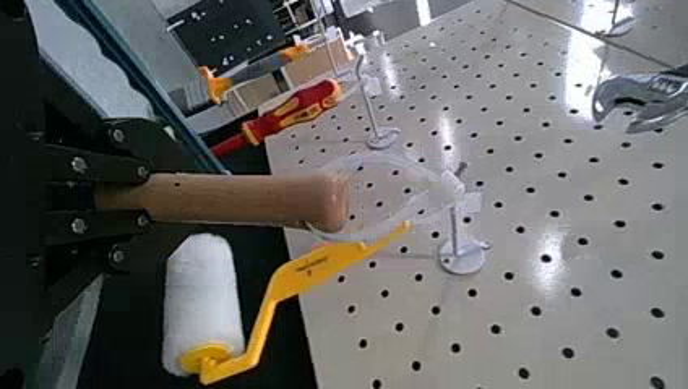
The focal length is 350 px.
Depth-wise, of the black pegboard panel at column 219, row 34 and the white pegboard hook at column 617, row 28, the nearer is the white pegboard hook.
